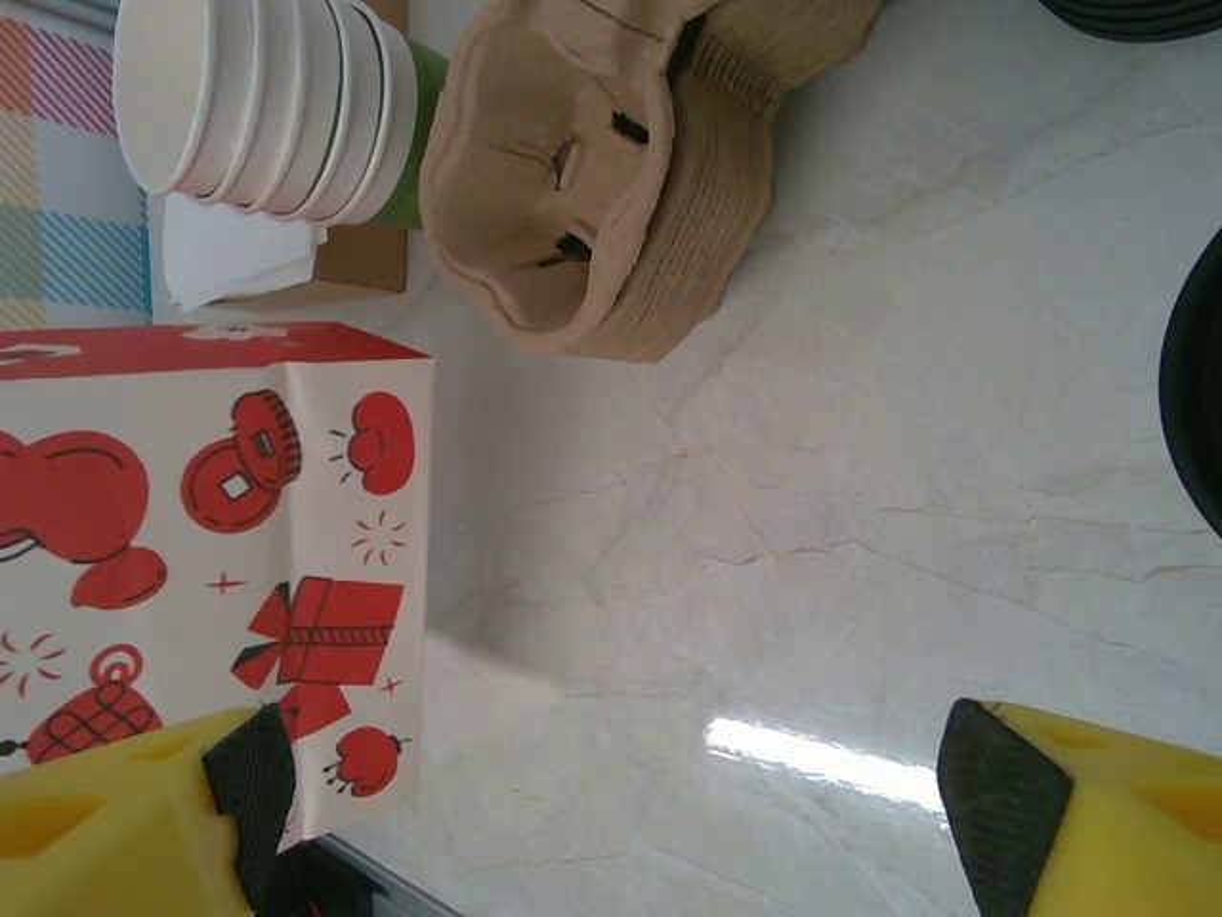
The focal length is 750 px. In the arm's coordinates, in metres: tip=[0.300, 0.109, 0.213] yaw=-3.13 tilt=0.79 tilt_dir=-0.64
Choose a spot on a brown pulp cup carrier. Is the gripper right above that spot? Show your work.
Brown pulp cup carrier: at (596, 182)
Going straight down, the gripper lands at: (993, 554)
Gap right in the image ≈ -0.118 m
Gap up in the image ≈ 0.136 m
Image right, in the arm's axes = (cos(yaw), sin(yaw)) = (cos(-3.13), sin(-3.13)) = (-1.000, -0.012)
Image up, in the arm's axes = (-sin(yaw), cos(yaw)) = (0.012, -1.000)
Move = gap right × image right + gap up × image up = -0.118 × (-1.000, -0.012) + 0.136 × (0.012, -1.000) = (0.120, -0.135) m
New position = tip + move = (0.300, 0.109) + (0.120, -0.135) = (0.420, -0.026) m
Length of the move = √(0.120² + (-0.135)²) = 0.181 m
Lined up (within 0.02 m)? 0.181 ≥ 0.02, so no
